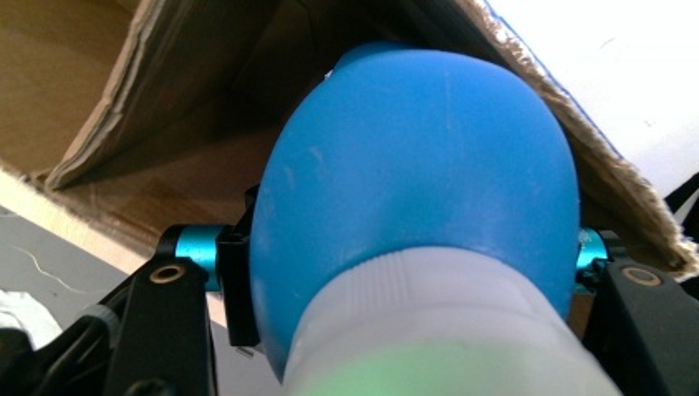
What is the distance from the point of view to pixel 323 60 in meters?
0.24

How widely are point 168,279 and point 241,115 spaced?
158 mm

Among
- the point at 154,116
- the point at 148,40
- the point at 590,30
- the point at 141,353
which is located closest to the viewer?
the point at 141,353

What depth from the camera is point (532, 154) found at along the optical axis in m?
0.08

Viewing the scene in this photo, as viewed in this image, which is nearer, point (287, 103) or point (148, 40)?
point (148, 40)

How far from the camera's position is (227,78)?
0.705 ft

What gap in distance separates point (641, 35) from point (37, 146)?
0.31 metres

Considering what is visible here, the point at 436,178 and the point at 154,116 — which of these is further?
the point at 154,116

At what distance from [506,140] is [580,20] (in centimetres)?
21.0

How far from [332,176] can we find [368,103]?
17 mm

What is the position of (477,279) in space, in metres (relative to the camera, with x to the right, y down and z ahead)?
(0.023, 0.014, 0.063)

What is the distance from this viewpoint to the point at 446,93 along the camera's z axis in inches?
2.95

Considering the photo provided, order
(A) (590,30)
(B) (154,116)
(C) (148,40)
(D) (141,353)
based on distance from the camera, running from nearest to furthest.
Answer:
(D) (141,353) → (C) (148,40) → (B) (154,116) → (A) (590,30)

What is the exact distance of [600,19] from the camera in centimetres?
22.2

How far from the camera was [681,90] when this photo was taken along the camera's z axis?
24.0 cm

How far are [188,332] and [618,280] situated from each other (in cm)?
9.2

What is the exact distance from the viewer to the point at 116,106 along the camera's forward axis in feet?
0.29

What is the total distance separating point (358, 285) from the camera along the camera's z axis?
0.219 ft

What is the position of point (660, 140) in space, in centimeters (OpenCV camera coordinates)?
(22.1, -4.1, 25.4)

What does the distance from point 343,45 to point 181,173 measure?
0.15 m

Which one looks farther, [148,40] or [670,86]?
[670,86]

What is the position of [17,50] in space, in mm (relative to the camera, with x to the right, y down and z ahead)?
(-118, -53, 128)

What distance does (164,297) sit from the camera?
0.07 meters
